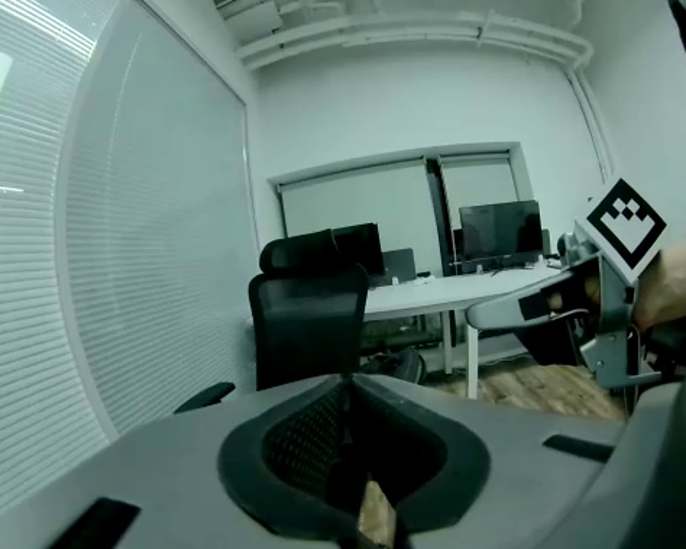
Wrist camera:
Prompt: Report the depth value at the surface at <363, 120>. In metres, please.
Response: 1.666 metres

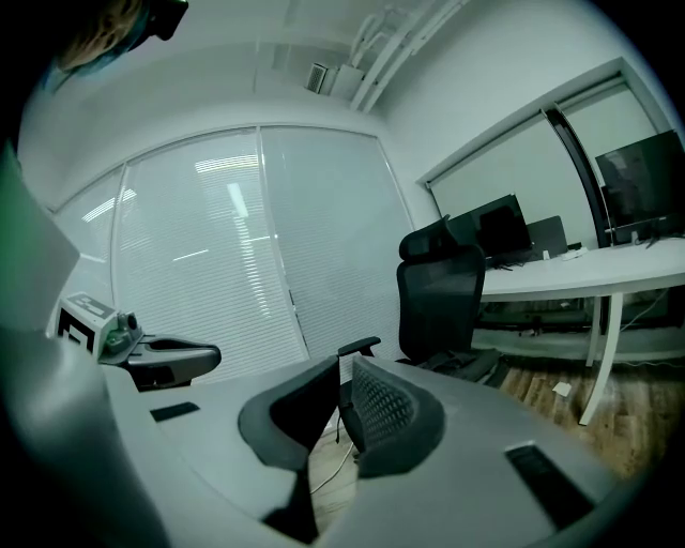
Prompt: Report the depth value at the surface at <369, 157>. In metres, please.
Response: 1.402 metres

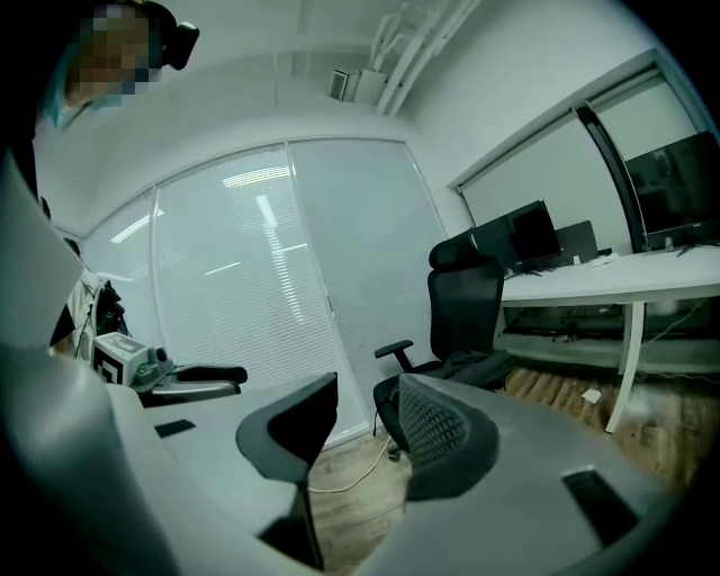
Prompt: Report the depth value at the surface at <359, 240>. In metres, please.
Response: 1.249 metres

